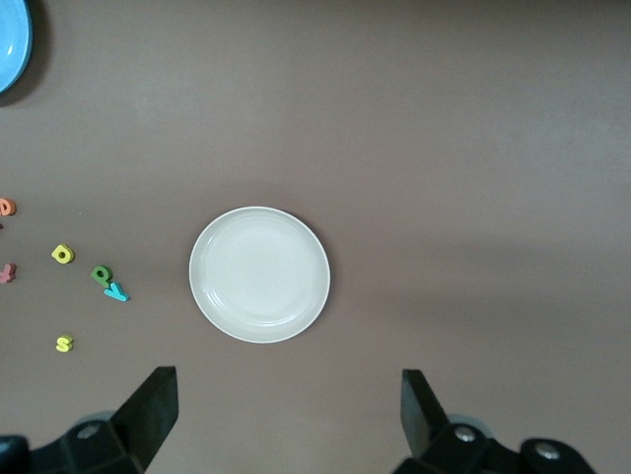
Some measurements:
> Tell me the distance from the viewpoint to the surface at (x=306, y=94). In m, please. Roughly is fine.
About 0.50m.
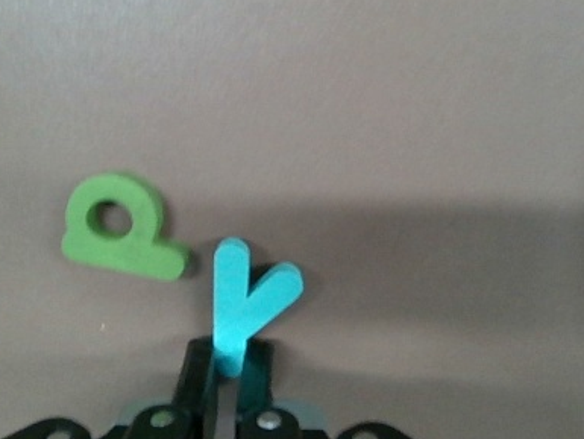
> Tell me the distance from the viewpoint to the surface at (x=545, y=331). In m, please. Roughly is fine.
About 0.16m.
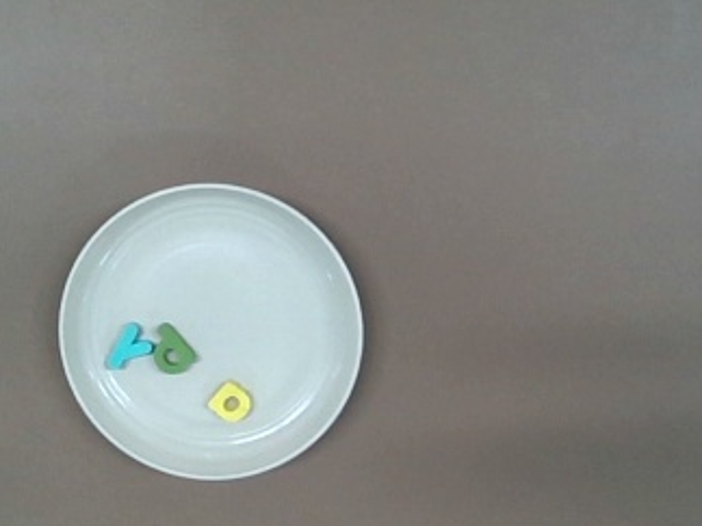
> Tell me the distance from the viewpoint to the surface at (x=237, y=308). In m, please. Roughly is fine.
About 0.56m.
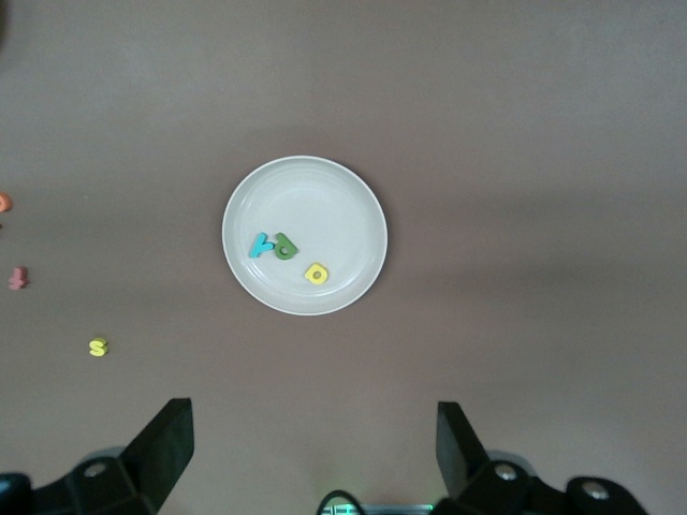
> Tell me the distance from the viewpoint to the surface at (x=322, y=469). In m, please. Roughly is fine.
About 0.64m.
